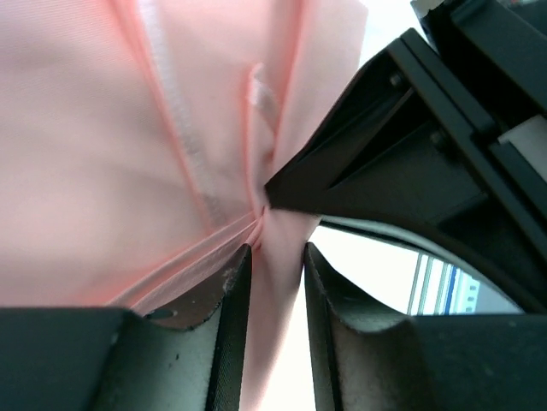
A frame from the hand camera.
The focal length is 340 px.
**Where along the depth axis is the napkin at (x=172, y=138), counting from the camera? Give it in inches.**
I'd estimate 5.1 in.

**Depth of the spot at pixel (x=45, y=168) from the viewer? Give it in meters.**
The depth is 0.105 m.

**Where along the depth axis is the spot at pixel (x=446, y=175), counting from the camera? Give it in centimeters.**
The depth is 9.3 cm.

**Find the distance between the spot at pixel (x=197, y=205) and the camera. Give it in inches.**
The depth is 5.5 in.

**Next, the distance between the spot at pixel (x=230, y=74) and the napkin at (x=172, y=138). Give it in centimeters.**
3.9 cm or so.

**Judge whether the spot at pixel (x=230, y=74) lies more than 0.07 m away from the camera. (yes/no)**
Yes

